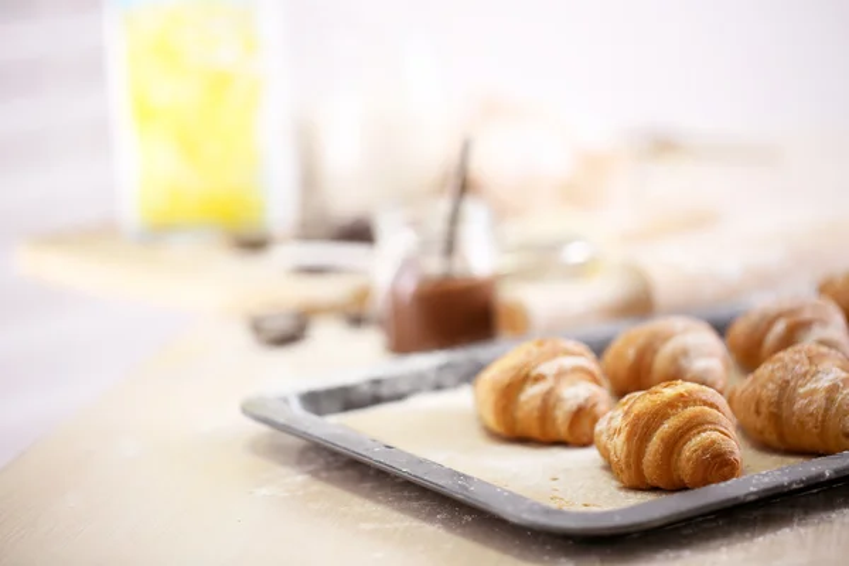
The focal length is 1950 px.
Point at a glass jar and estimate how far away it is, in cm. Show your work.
Position in the image: (435, 276)
Edge pixels: (432, 348), (437, 201)
Apparent size = √((437 - 432)² + (348 - 201)²) = 147 px
Physical size ≈ 10.6 cm
Depth = focal length · physical size / apparent size = 1950 · 10.6 / 147 = 140.6 cm
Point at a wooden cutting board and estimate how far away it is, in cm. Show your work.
Position in the image: (183, 273)
Edge pixels: (19, 253), (367, 293)
Apparent size = √((367 - 19)² + (293 - 253)²) = 350 px
Physical size ≈ 30.3 cm
Depth = focal length · physical size / apparent size = 1950 · 30.3 / 350 = 168.8 cm
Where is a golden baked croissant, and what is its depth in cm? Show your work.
Position in the image: (671, 437)
Edge pixels: (596, 437), (736, 437)
Apparent size = 736 - 596 = 140 px
Physical size ≈ 7.6 cm
Depth = focal length · physical size / apparent size = 1950 · 7.6 / 140 = 105.9 cm
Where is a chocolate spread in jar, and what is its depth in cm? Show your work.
Position in the image: (439, 313)
Edge pixels: (385, 321), (494, 303)
Apparent size = √((494 - 385)² + (321 - 303)²) = 110 px
Physical size ≈ 7.9 cm
Depth = focal length · physical size / apparent size = 1950 · 7.9 / 110 = 140.0 cm
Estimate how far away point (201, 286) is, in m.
1.619
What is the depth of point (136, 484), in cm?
112.4
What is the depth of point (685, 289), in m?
1.451
